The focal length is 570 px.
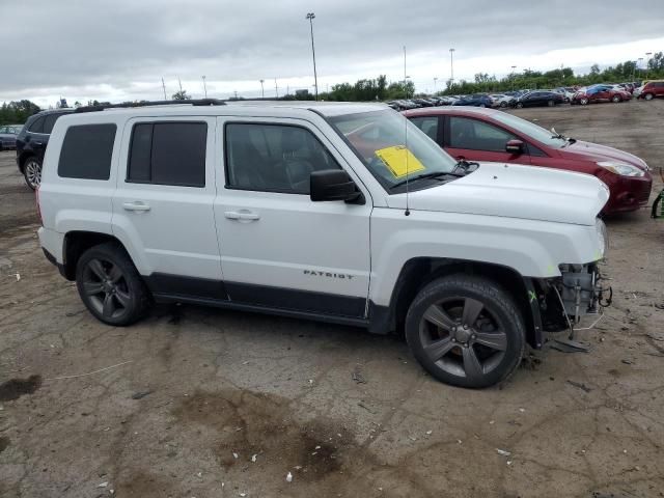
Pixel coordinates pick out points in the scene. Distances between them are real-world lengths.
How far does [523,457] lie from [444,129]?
204 inches

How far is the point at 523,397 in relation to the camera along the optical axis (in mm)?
3637

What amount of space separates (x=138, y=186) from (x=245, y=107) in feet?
3.69

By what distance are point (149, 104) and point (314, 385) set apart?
2.89 metres

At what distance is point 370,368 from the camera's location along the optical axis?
4133mm

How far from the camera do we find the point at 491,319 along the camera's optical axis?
144 inches

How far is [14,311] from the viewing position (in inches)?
227

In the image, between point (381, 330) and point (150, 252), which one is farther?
point (150, 252)

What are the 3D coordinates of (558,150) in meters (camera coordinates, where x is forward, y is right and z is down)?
(7.07, 2.83, -1.22)

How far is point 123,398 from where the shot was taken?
396 cm

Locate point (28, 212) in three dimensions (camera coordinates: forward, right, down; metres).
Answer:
(11.30, -6.05, -0.73)

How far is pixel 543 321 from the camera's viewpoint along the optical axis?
376 cm

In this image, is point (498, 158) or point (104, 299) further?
point (498, 158)

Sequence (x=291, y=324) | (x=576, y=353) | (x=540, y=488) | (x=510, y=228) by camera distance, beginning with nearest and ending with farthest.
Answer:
(x=540, y=488) < (x=510, y=228) < (x=576, y=353) < (x=291, y=324)

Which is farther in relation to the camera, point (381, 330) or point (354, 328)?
point (354, 328)

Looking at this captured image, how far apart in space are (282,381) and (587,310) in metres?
2.10

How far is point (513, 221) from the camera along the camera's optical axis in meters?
3.41

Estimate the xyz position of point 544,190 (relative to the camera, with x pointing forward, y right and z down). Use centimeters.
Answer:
(374, 140, -39)

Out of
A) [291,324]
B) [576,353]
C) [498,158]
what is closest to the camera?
[576,353]

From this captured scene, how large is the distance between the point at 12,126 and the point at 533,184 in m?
35.1

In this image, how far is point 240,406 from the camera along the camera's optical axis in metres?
3.77

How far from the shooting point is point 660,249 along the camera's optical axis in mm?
6320

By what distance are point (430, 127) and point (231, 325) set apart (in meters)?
4.04
